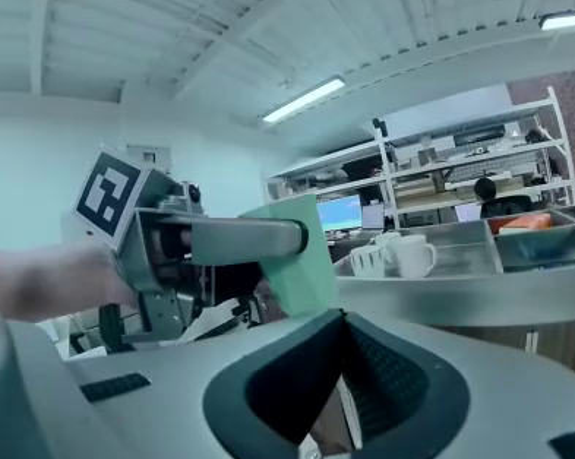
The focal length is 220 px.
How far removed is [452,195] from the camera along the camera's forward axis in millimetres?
1815

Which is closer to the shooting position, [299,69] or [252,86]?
[299,69]

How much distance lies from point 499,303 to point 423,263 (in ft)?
0.820

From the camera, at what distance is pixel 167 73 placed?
201.5 cm

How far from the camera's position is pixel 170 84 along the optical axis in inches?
86.86

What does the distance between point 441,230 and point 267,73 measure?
8.631ft

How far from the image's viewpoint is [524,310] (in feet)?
0.589

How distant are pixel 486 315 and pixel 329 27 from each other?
2421mm

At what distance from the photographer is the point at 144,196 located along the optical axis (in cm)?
15.6

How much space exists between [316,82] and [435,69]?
1.638 metres

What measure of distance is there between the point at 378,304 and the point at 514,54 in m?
3.548

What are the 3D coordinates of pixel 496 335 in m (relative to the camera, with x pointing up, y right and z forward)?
(-0.164, 0.279, 0.211)

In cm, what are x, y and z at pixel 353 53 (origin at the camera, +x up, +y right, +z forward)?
(198.7, 64.5, 194.9)

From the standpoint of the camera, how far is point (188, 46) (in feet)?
5.442

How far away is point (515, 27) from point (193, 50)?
3.426 metres

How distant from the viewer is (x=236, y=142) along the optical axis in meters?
3.201

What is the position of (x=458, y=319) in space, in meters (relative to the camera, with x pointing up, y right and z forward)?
(-0.140, 0.236, 0.249)

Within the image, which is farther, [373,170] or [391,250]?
[373,170]

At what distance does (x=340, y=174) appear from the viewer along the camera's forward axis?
4.421 meters

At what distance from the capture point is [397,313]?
1.053ft

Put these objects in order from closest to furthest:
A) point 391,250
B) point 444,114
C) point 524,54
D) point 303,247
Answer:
point 303,247
point 391,250
point 524,54
point 444,114

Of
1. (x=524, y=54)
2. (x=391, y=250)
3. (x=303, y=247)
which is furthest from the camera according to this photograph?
(x=524, y=54)
